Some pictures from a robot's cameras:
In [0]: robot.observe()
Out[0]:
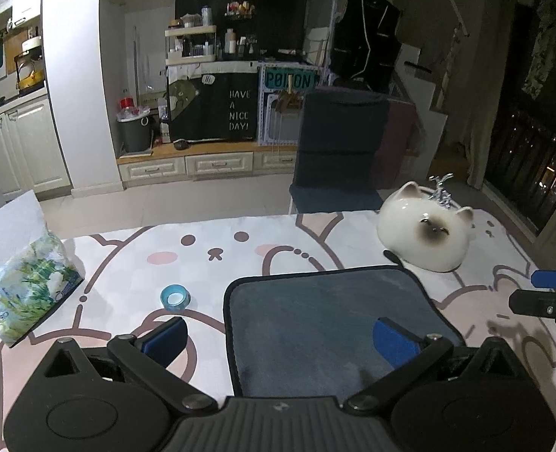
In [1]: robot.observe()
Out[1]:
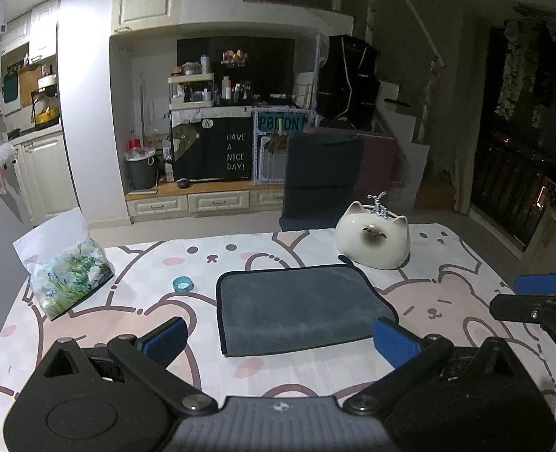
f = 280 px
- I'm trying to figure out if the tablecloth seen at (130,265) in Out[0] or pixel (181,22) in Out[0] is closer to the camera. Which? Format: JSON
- {"result": "tablecloth seen at (130,265) in Out[0]"}
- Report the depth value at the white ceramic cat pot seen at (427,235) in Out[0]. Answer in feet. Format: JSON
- {"result_ft": 1.3}
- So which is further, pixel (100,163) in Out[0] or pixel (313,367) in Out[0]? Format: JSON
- {"result": "pixel (100,163) in Out[0]"}
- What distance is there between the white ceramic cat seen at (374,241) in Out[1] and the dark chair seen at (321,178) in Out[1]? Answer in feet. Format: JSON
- {"result_ft": 2.6}
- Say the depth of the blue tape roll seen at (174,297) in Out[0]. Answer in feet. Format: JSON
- {"result_ft": 1.2}
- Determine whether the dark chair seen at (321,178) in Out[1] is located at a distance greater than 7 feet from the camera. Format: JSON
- {"result": false}
